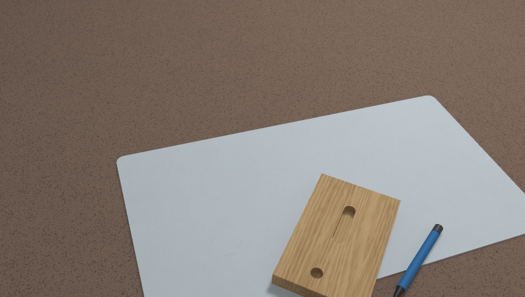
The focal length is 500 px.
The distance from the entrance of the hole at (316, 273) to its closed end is 1 centimetre.
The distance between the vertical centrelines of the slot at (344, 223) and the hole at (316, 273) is 7 centimetres.
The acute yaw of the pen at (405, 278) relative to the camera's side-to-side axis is 53 deg.
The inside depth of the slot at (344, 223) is 1 centimetre.
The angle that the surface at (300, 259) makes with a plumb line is 90 deg.
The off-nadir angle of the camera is 46 deg.
